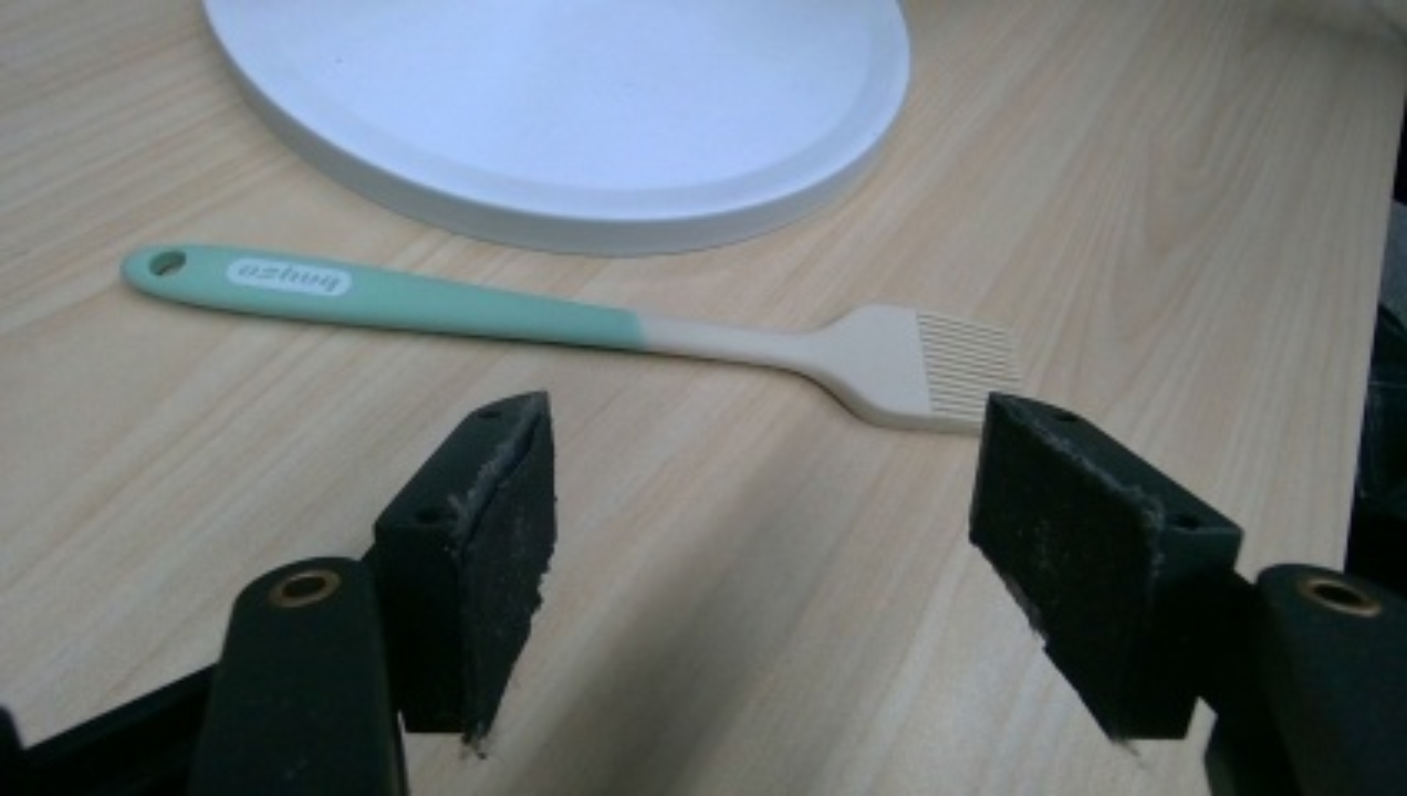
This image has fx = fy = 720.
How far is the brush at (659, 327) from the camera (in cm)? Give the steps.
Physical span ≈ 19.5 cm
Edges: (164, 245), (1012, 386)
Span in the image = √((1012 − 164)² + (386 − 245)²) = 860 px
Distance = focal length × physical span ÷ span in the image = 720 × 19.5 ÷ 860 = 16.3 cm
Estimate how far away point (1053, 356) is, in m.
0.193
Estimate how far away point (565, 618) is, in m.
0.135
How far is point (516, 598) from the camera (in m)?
0.083
